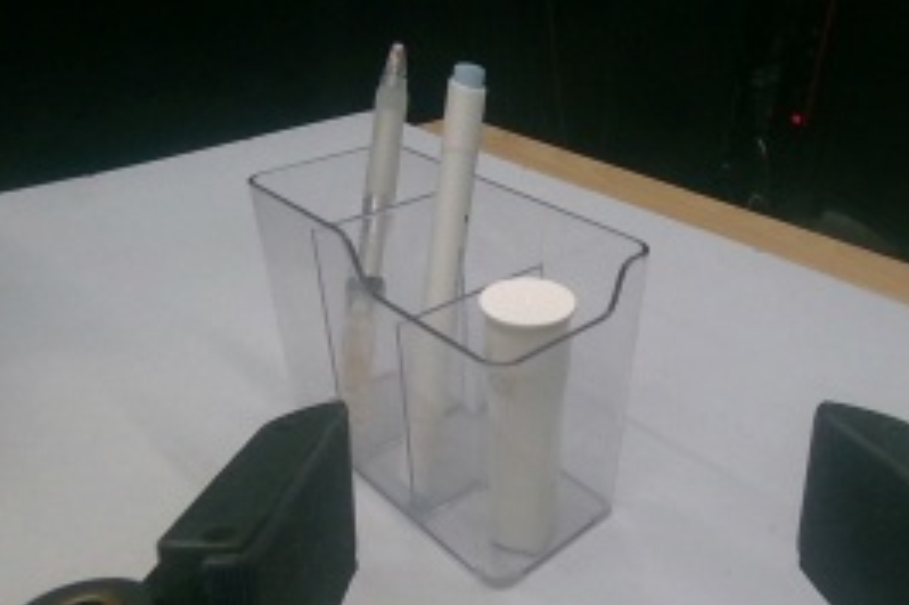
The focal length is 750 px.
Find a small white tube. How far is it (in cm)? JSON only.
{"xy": [527, 302], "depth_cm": 20.5}
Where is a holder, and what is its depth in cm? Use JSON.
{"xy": [411, 360], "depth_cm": 21.4}
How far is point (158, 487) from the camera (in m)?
0.274
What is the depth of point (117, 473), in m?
0.279
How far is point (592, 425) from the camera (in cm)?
23.0
